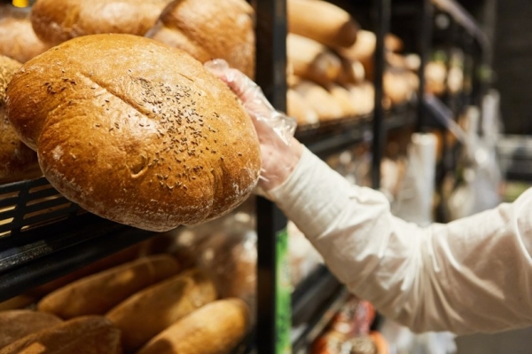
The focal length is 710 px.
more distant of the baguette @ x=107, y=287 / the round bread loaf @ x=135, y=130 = baguette
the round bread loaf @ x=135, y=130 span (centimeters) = 30.1
